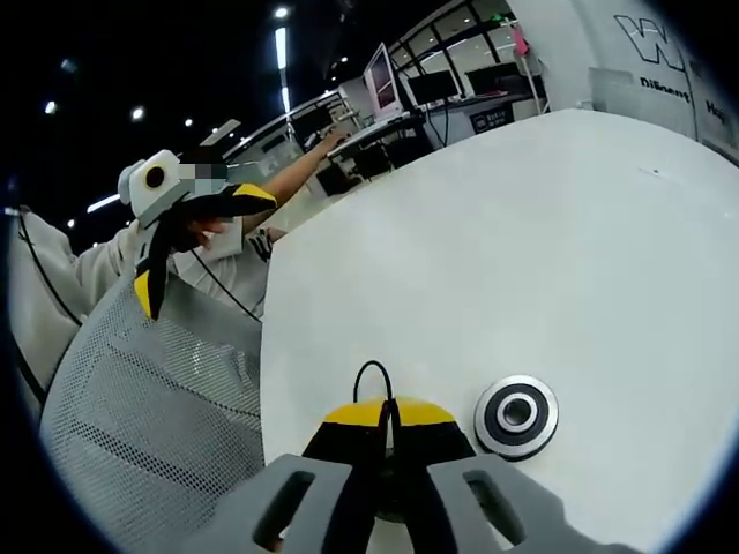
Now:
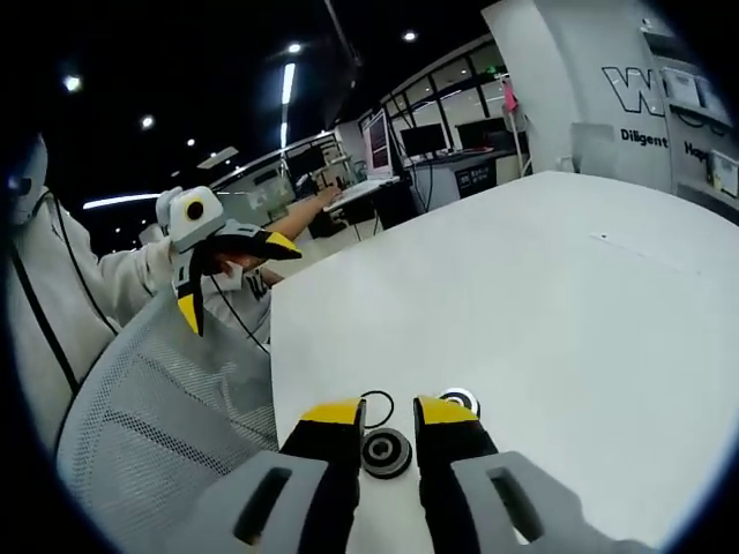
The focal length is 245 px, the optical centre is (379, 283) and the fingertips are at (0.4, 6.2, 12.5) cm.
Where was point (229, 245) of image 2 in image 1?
[198, 210]
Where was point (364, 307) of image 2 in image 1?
[372, 252]
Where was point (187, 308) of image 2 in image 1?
[141, 288]
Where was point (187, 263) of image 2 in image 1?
[150, 238]
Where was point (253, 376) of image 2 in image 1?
[246, 352]
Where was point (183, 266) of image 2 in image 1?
[145, 242]
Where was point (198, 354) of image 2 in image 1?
[181, 336]
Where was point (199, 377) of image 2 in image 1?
[184, 363]
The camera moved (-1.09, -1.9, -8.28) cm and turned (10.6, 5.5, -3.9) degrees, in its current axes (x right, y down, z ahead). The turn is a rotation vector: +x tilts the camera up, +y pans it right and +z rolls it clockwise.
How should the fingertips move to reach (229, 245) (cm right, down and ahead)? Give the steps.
In image 1: (198, 210)
Lens distortion: too large to triangulate
Depth ≈ 26.8 cm
Right of the camera ≈ -19.3 cm
Down from the camera ≈ -4.9 cm
Offset = (right, down, depth) - fingertips = (-19.3, -4.9, 26.8) - (0.4, 6.2, 12.5) = (-19.7, -11.1, 14.3) cm
Between the fingers? no
